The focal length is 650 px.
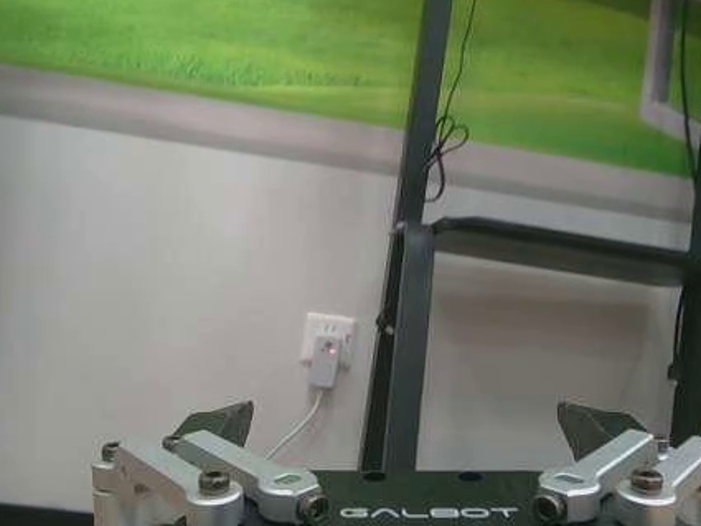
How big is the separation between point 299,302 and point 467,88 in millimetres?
489

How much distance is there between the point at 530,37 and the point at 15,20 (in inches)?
35.37

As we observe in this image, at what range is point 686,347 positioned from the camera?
3.447 ft

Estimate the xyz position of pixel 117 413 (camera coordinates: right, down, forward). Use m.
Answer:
(-0.386, 0.250, 1.082)

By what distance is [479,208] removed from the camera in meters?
1.149

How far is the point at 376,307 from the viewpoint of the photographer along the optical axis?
1.123 metres

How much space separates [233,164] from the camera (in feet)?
3.676

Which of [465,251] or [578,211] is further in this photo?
[578,211]

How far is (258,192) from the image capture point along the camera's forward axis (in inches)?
44.13

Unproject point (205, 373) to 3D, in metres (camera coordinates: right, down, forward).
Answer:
(-0.244, 0.186, 1.096)

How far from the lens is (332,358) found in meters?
1.077

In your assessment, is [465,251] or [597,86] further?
[597,86]

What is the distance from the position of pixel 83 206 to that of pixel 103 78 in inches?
8.77

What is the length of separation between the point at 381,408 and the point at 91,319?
50.8 cm

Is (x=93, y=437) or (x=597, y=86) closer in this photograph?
(x=93, y=437)

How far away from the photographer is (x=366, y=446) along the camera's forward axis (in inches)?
38.57

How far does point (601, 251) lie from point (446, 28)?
0.431m

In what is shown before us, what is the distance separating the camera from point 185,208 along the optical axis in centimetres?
111.0

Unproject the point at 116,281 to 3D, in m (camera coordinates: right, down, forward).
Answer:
(-0.392, 0.031, 1.094)

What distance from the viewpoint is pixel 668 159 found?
3.884 feet

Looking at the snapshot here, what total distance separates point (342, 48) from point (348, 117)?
0.125 metres
